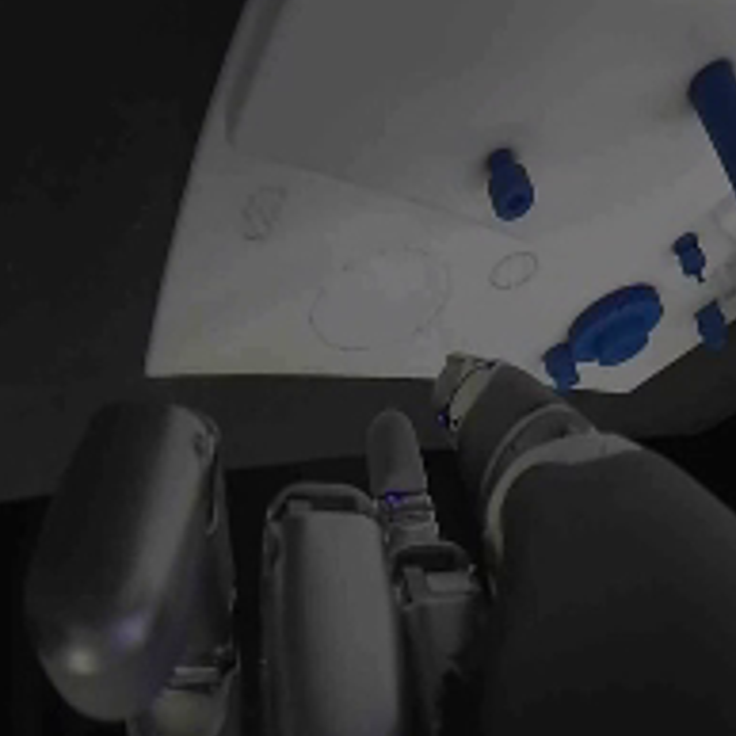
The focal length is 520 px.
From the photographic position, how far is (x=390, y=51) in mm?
129

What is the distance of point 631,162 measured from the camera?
0.171 meters

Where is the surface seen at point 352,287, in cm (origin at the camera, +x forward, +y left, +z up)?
(22.6, 0.7, 2.8)

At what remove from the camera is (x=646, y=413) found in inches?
21.93

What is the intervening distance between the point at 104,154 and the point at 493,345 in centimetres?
21.9

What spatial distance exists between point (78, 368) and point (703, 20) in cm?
25.9

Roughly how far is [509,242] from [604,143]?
0.066 metres

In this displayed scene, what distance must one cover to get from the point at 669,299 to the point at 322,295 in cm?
23.0

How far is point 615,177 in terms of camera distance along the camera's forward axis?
177mm

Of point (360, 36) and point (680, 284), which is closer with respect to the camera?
point (360, 36)

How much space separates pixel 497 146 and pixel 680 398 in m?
0.518

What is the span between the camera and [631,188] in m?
0.183

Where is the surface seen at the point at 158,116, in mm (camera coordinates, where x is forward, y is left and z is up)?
(153, 66, 63)

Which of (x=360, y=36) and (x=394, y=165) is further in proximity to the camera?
(x=394, y=165)

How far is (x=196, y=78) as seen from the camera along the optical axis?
14.8cm

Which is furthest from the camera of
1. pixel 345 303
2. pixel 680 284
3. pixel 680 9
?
pixel 680 284

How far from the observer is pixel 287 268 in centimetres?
20.8

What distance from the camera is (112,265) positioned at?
0.189 m

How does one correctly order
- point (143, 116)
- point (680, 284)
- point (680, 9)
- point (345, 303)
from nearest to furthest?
point (680, 9), point (143, 116), point (345, 303), point (680, 284)

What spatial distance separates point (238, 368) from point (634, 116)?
190 millimetres

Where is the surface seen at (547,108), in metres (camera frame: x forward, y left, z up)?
(0.149, -0.051, 0.067)

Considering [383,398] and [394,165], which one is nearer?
[394,165]

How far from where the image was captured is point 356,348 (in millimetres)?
268
